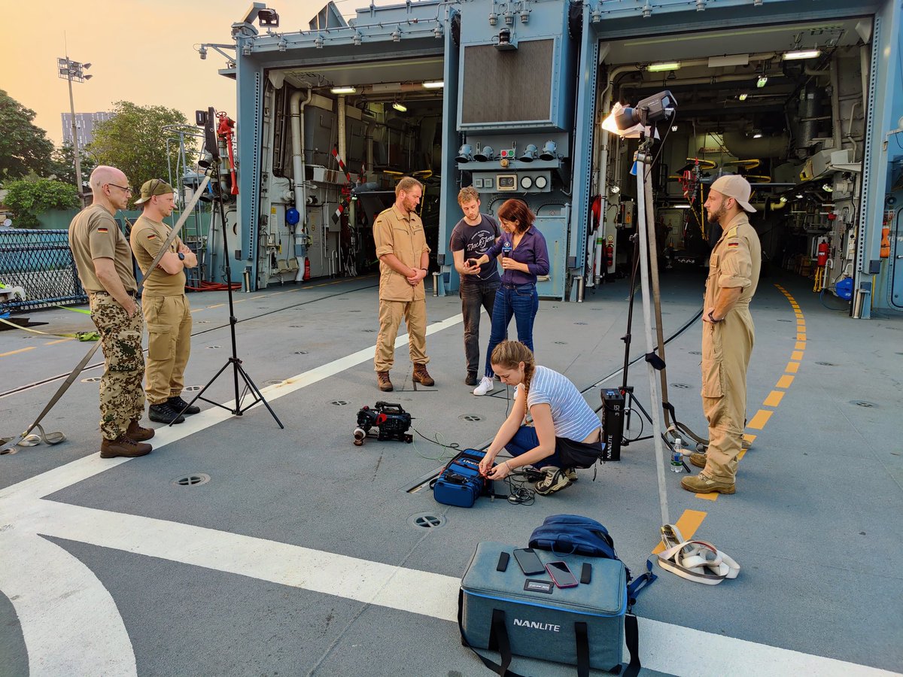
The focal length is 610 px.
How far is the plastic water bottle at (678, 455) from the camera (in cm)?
424.2
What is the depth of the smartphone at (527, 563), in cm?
260.2
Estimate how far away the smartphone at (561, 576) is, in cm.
252.1
